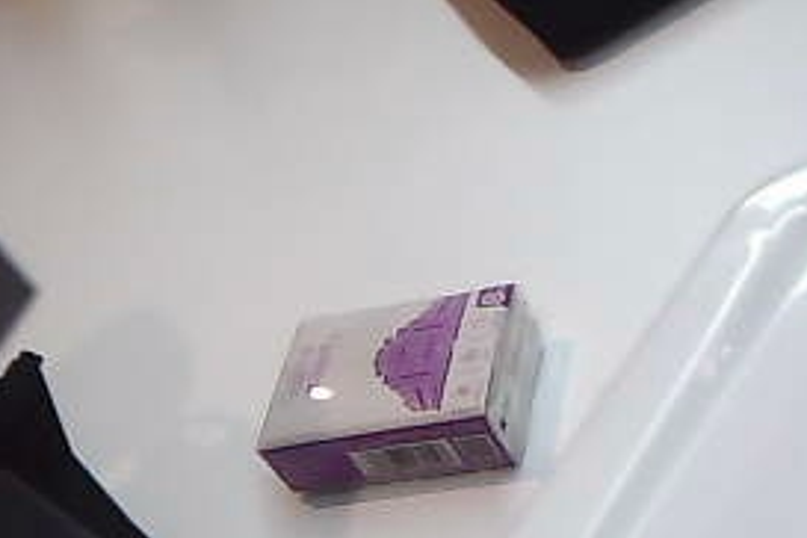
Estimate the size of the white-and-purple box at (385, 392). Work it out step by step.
Physical size ≈ 8.0 cm
Edge pixels: (270, 409), (536, 371)
Size in the image = sqrt((536 - 270)^2 + (409 - 371)^2) = 269 px
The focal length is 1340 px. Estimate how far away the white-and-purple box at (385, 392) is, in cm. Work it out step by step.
Depth = focal length * physical size / size in the image = 1340 * 8.0 / 269 = 39.9 cm
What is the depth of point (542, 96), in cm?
51.6
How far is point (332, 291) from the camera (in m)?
0.482
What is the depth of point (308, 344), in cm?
41.5
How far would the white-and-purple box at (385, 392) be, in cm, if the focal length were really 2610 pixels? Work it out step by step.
Depth = focal length * physical size / size in the image = 2610 * 8.0 / 269 = 77.6 cm
